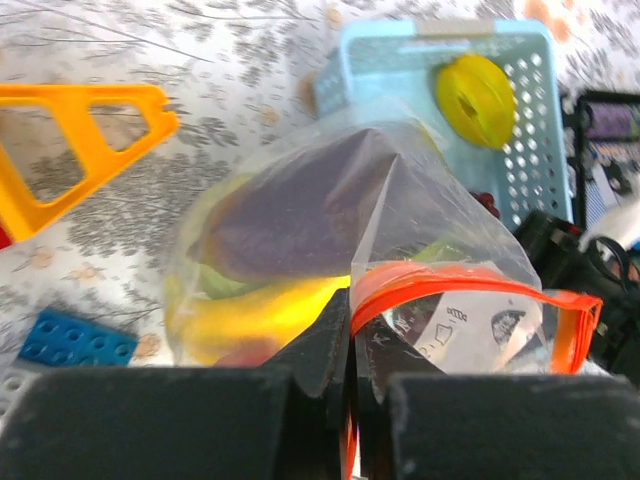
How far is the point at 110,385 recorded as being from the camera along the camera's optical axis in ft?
0.115

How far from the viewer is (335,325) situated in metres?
0.108

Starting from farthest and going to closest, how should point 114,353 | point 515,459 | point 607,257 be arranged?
point 114,353 > point 607,257 > point 515,459

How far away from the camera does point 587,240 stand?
28.0 centimetres

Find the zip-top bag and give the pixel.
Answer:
(303, 200)

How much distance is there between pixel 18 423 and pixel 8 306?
12.95 inches

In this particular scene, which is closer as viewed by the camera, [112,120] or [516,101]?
[112,120]

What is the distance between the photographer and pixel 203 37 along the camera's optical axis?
340mm

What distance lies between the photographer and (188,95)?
13.34 inches

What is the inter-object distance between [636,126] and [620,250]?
0.301 meters

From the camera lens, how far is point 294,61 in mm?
367

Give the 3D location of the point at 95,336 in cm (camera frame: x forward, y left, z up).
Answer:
(30.4, 15.2, -6.6)

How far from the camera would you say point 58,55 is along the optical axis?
1.011ft

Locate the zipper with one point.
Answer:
[473, 285]

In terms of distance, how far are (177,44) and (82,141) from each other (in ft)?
0.343

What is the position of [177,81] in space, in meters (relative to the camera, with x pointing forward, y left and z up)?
(0.335, 0.107, 0.120)

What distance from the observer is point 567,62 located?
484 mm

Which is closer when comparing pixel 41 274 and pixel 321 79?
pixel 41 274

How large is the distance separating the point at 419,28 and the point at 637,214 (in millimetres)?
202

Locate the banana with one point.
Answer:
(253, 315)
